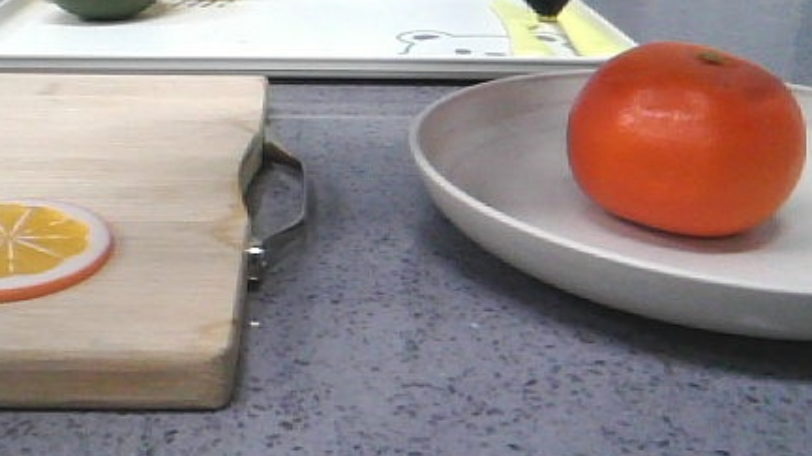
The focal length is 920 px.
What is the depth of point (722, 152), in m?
0.27
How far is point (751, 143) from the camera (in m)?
0.27
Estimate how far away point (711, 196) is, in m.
0.28
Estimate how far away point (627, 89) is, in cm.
28.8
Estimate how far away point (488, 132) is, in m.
0.38
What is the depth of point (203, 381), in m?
0.22
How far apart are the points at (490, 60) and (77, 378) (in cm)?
31.5
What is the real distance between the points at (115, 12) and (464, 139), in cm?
30.3
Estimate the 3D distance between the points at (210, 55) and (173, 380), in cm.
28.4
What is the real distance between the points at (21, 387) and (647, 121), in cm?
19.6
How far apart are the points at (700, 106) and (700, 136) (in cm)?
0.9
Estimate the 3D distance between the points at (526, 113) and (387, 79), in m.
0.10
